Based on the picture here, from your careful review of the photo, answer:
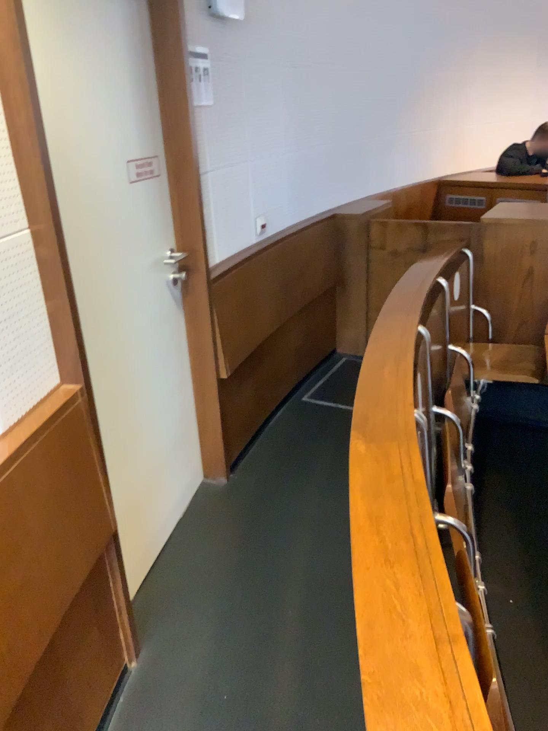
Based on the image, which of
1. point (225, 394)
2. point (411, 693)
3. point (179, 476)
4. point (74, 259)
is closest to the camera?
point (411, 693)

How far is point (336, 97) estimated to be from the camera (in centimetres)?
354

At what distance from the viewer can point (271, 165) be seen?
2973mm

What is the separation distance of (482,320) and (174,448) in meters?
1.80

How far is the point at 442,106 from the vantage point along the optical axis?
4875mm

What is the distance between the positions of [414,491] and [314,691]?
32.5 inches

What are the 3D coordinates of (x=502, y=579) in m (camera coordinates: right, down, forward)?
(0.87, 0.84, 2.32)

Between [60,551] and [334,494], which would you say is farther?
[334,494]

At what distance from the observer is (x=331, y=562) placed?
2129 mm

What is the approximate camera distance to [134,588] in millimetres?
2031

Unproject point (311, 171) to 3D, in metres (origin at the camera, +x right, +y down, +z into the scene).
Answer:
(0.21, -1.03, 3.40)

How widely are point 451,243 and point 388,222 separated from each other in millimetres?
477

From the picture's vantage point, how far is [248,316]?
2730mm

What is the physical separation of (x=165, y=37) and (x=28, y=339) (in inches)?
45.6

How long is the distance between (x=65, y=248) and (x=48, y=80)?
0.39 metres

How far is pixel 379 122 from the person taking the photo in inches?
161

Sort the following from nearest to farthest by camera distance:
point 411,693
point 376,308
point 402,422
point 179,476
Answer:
point 411,693, point 402,422, point 179,476, point 376,308

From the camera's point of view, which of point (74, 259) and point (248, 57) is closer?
point (74, 259)

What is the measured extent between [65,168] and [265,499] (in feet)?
4.89

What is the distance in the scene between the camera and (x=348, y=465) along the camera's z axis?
1307 mm

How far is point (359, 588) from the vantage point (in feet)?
3.14

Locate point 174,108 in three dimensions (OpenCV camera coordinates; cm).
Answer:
(-32, -81, 201)

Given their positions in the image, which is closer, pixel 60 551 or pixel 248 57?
pixel 60 551
